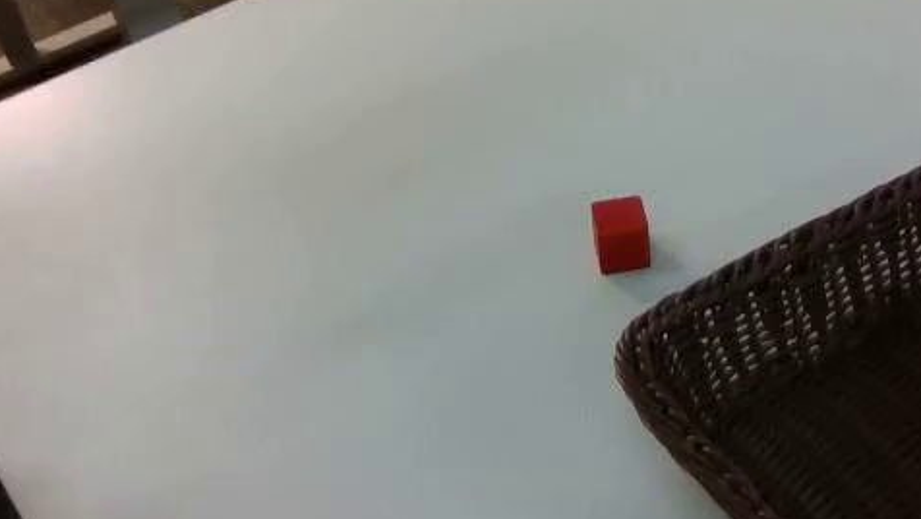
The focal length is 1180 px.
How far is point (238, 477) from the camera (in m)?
0.58
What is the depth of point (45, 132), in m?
0.81
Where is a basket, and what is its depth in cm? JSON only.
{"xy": [829, 382], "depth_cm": 56.5}
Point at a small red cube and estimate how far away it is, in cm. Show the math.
Pixel: (622, 235)
Opposite edges: (615, 198), (627, 269)
Size in pixels = √((627 − 615)² + (269 − 198)²) = 72 px
Physical size ≈ 3.9 cm
Distance = focal length × physical size ÷ size in pixels = 1180 × 3.9 ÷ 72 = 63.9 cm
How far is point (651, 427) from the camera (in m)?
0.49
